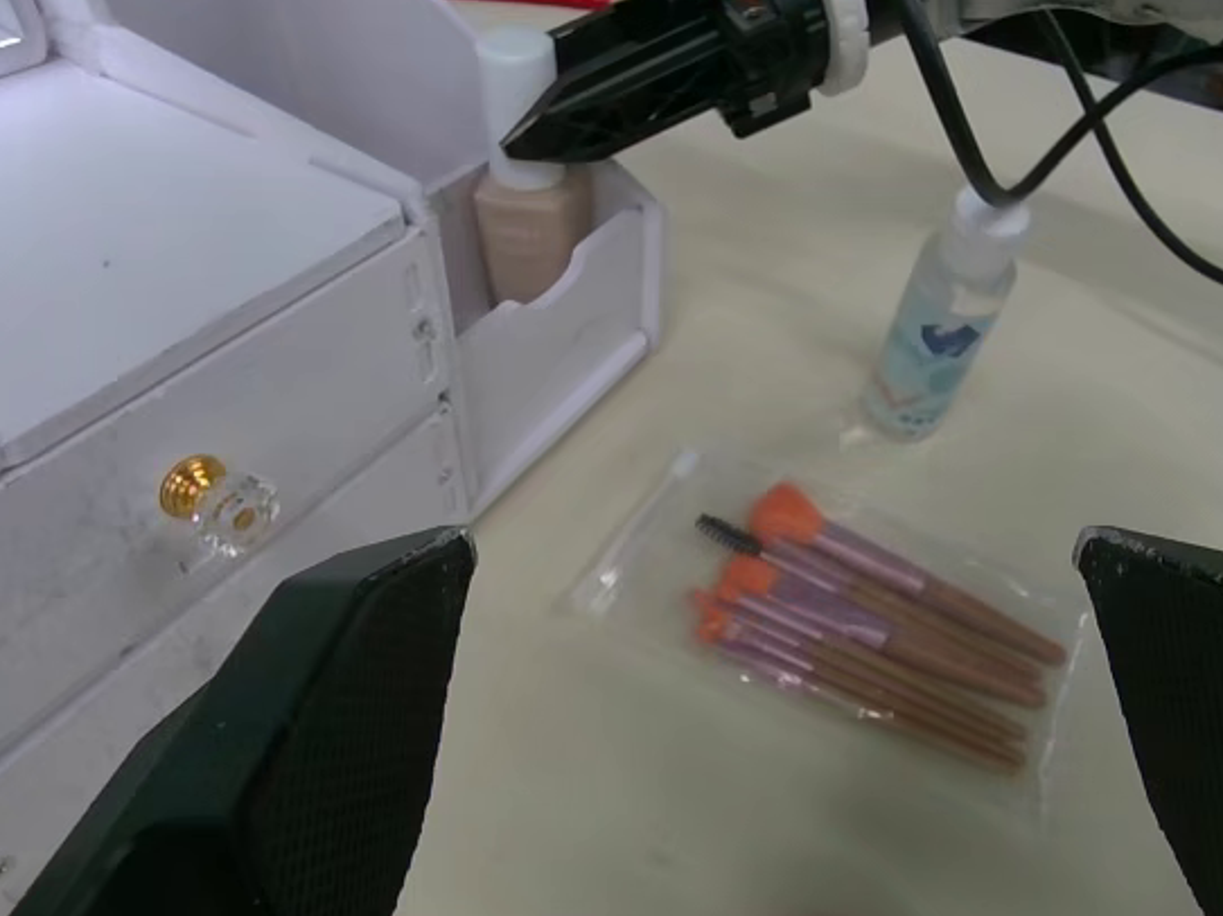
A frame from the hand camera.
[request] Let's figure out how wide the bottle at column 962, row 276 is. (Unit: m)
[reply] 0.031 m
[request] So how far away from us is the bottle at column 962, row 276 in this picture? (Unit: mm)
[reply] 290 mm
